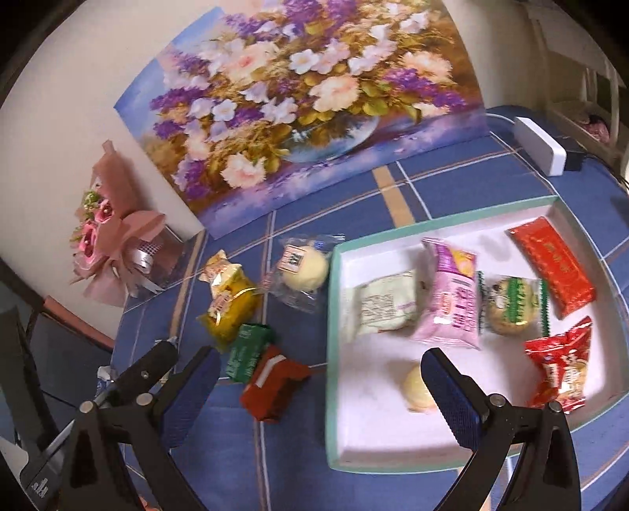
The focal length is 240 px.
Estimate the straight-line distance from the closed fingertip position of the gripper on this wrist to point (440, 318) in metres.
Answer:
0.101

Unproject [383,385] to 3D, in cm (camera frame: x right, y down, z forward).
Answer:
(5.9, 9.9, 20.0)

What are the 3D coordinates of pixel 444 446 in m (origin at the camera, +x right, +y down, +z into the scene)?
(0.106, 0.141, 0.145)

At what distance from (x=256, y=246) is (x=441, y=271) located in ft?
1.005

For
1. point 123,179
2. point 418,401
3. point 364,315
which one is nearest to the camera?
point 418,401

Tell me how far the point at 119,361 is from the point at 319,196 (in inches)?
26.47

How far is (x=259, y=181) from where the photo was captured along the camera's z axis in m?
0.396

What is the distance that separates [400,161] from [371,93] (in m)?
0.124

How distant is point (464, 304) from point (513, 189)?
0.207 m

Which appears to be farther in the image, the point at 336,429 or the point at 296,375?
the point at 296,375

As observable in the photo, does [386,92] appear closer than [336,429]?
No

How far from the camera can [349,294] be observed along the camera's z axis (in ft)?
0.871

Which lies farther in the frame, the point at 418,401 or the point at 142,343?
the point at 142,343

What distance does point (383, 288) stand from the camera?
23.0 cm

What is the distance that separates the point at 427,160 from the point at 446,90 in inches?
5.12

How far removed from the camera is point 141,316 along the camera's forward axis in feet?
1.696

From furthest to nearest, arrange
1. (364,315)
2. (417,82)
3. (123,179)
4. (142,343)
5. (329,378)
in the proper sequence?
(142,343) → (123,179) → (417,82) → (364,315) → (329,378)

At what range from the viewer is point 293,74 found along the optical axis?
262 millimetres

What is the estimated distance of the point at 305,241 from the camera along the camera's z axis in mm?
281

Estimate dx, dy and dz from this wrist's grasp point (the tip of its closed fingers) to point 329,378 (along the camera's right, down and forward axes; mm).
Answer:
(9, 53, 72)

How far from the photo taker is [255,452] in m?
0.213

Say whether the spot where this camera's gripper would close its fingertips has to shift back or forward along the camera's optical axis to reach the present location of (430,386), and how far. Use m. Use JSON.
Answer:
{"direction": "back", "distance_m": 0.037}

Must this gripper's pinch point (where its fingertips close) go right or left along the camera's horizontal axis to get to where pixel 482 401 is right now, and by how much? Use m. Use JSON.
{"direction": "right", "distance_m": 0.056}

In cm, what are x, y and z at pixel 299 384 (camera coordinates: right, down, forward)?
(-2.0, 11.4, 24.0)

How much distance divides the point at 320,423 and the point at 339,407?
30 mm

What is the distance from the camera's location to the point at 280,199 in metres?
0.422

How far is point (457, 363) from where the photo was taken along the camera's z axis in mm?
177
